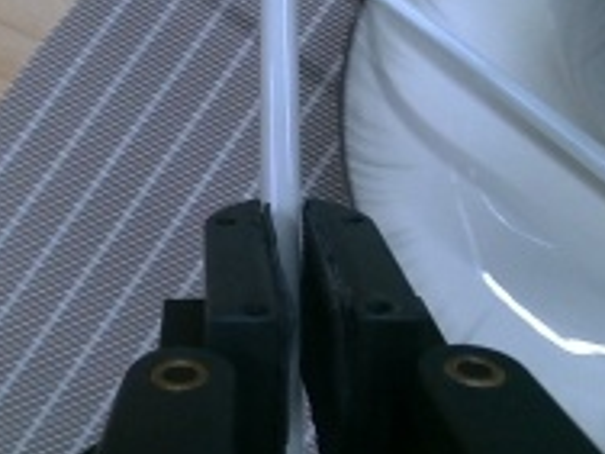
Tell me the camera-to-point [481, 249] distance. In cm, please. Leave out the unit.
20.3

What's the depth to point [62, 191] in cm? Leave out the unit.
19.5

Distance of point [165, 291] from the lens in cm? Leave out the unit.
19.5

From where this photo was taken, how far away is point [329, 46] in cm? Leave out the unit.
21.2

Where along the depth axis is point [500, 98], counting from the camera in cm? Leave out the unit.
20.9

